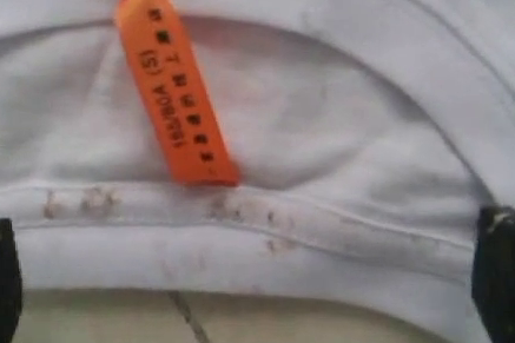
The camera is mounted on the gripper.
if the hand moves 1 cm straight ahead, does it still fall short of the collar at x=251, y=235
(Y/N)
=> Y.
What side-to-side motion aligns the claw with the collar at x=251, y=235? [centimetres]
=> 0.2 cm to the right.
